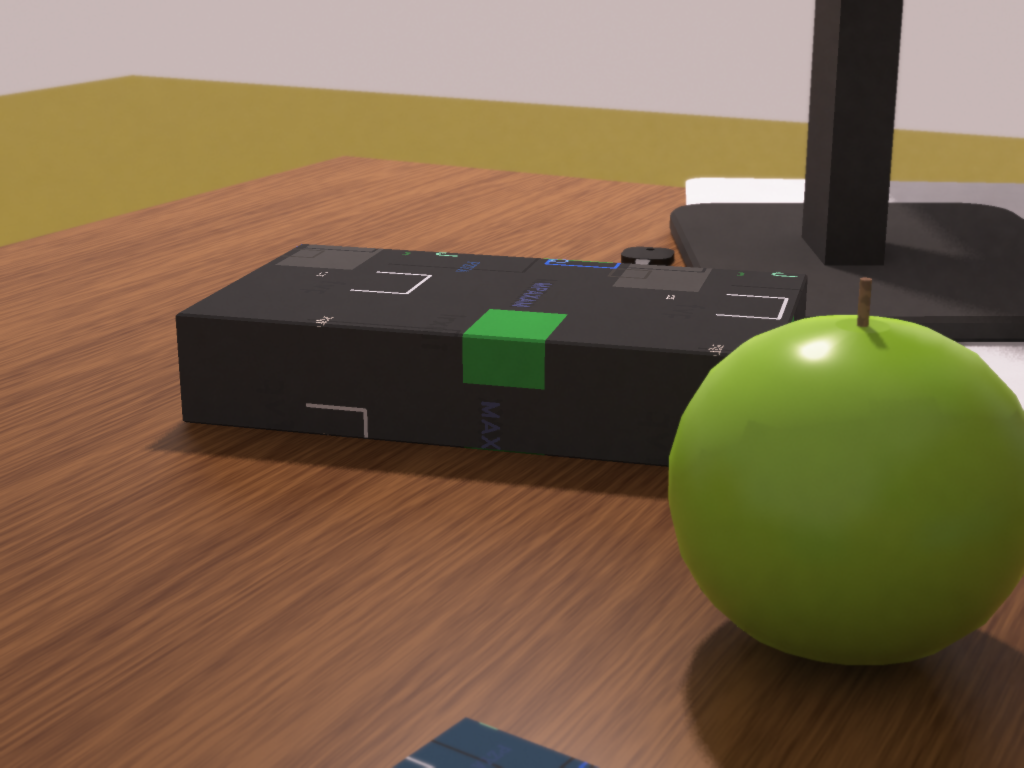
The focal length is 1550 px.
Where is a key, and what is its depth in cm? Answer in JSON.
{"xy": [648, 256], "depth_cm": 70.0}
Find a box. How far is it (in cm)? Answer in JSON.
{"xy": [472, 348], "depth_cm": 46.1}
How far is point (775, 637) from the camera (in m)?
0.33
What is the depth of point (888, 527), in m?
0.30
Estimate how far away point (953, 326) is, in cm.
57.8
